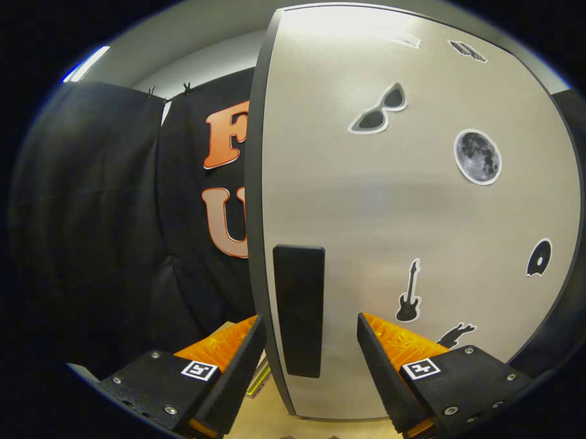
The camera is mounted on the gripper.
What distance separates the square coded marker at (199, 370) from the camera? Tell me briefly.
Around 6.2 centimetres.
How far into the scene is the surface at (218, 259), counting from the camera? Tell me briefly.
Estimated at 83.4 centimetres.
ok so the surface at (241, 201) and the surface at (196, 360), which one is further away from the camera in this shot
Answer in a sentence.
That would be the surface at (241, 201).
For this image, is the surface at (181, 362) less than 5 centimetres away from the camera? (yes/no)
No
